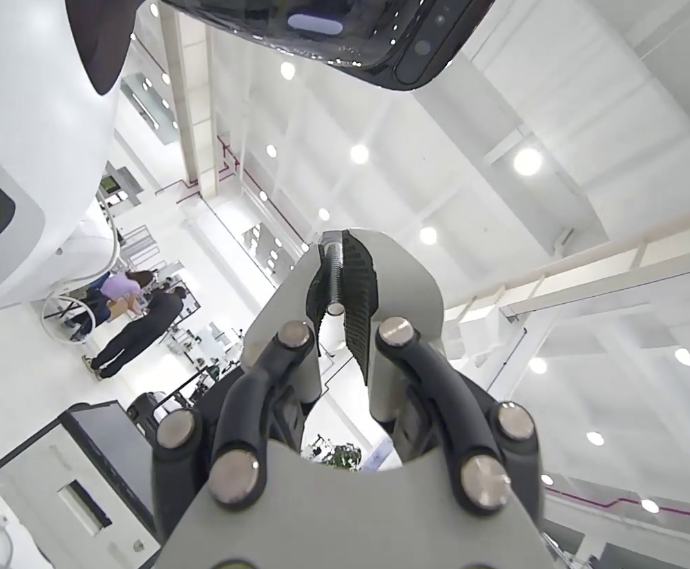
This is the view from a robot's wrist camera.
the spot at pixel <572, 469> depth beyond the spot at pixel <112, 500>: 14 feet.
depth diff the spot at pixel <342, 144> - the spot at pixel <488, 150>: 5 feet.
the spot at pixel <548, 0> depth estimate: 6 feet.
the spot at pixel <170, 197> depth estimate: 21 feet.
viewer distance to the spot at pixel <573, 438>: 15 feet.
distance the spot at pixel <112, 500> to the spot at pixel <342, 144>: 15 feet.
